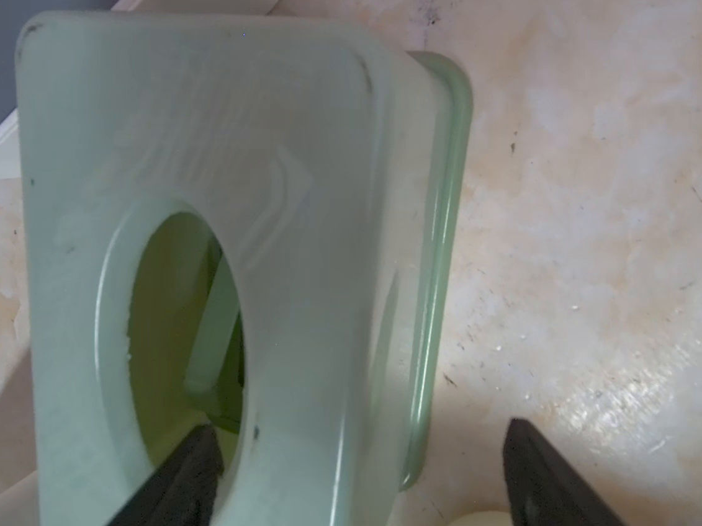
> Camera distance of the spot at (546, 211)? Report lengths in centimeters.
approximately 16.8 cm
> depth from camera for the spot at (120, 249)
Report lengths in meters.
approximately 0.122 m
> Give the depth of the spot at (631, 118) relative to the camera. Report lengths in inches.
approximately 5.9 in
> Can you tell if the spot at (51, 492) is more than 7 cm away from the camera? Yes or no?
yes
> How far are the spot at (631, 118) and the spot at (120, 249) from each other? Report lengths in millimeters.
approximately 181 mm
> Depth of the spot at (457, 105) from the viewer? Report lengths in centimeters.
approximately 16.9 cm
